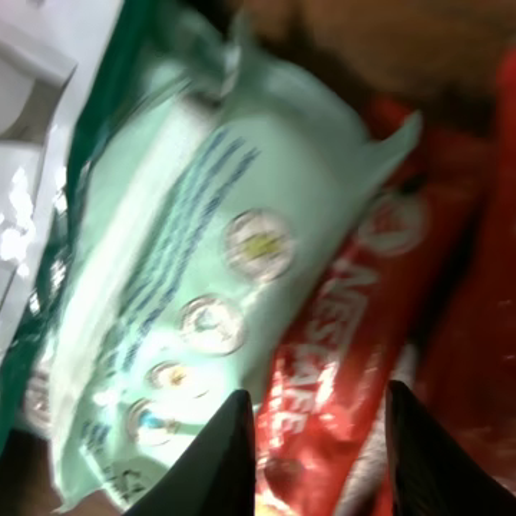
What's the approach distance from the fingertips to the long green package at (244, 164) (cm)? Approximately 1.2 cm
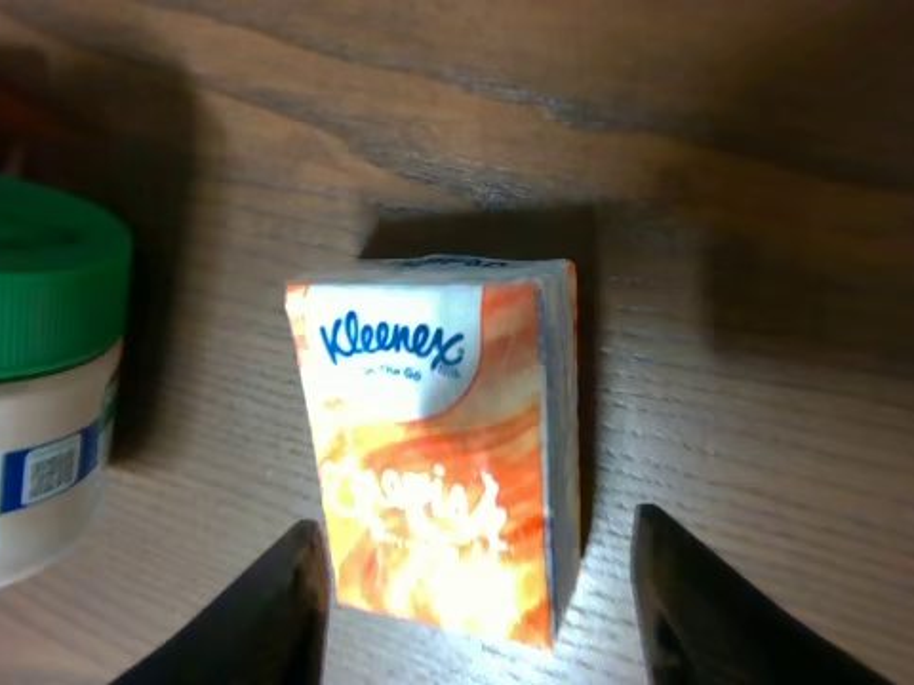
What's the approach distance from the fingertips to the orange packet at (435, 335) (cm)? Approximately 2.3 cm
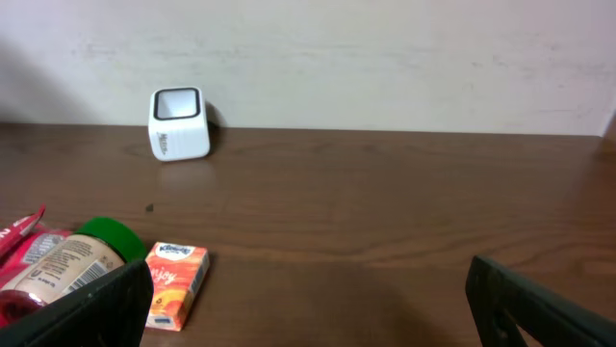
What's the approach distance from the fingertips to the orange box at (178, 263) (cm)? Approximately 14.8 cm
